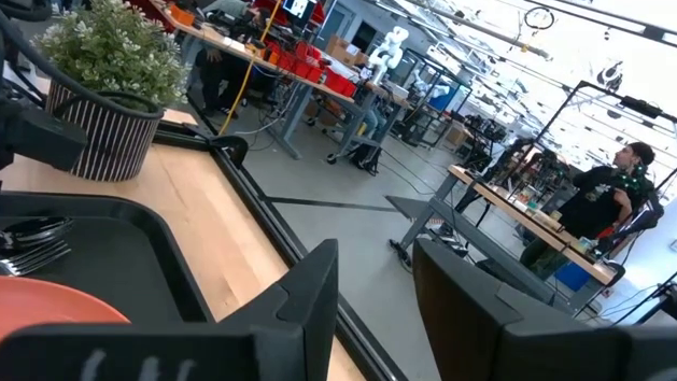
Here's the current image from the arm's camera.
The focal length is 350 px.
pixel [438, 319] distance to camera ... 8.3 centimetres
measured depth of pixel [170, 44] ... 47.9 centimetres
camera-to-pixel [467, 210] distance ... 282.5 centimetres
